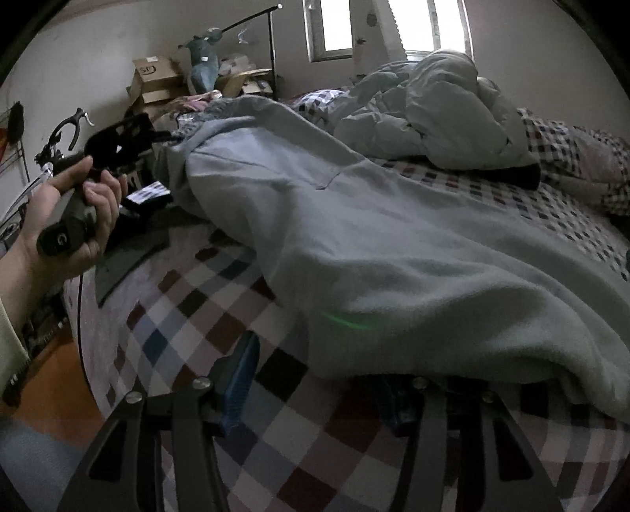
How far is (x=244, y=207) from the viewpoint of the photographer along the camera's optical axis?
174mm

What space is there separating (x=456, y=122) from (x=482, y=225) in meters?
0.311

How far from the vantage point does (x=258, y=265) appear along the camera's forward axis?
0.677 feet

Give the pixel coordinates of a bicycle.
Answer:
(56,138)

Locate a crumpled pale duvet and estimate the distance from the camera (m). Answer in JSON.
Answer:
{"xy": [433, 114], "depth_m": 0.381}

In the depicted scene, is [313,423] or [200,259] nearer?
[313,423]

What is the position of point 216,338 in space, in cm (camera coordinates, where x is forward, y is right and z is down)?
(15.2, -6.3, 4.3)

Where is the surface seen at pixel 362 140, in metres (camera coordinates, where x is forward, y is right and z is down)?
(0.527, 0.129, -0.329)

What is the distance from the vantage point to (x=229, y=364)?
8.9cm

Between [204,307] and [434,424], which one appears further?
[204,307]

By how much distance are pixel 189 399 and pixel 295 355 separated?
0.249 feet

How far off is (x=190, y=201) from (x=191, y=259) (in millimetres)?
77

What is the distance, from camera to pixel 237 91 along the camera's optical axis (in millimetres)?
1025

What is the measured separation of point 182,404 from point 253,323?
93mm

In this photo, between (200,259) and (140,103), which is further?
(140,103)

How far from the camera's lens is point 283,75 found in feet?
3.849

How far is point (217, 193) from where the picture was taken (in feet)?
0.632

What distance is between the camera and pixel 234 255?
0.226m

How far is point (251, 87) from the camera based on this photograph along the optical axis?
106.4 centimetres
